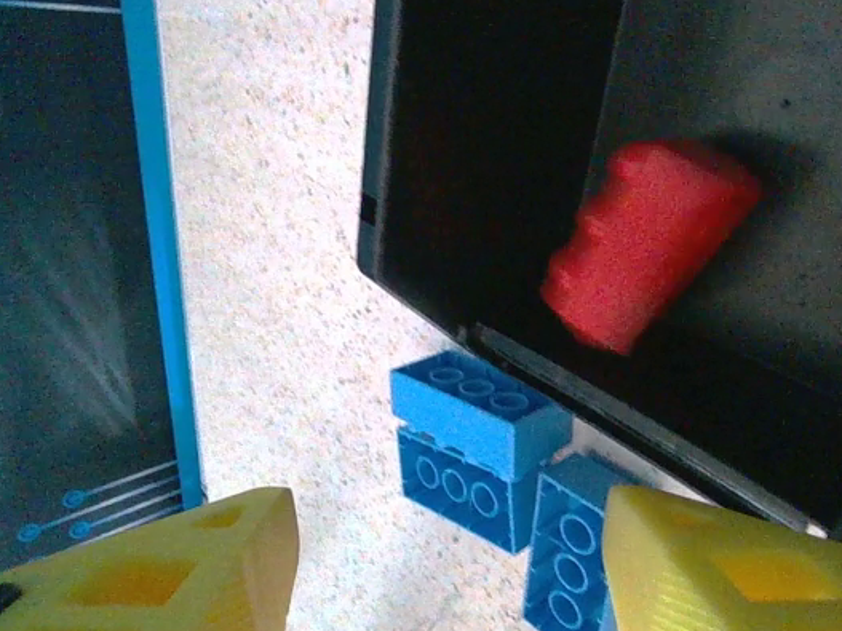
Right or left: which direction should I push the blurred red lego located at column 649, row 240 to widen its gap from the photo's centre line?
Right.
If the camera had to face away from the blurred red lego located at column 649, row 240, which way would it rotate, right or left?
Left.
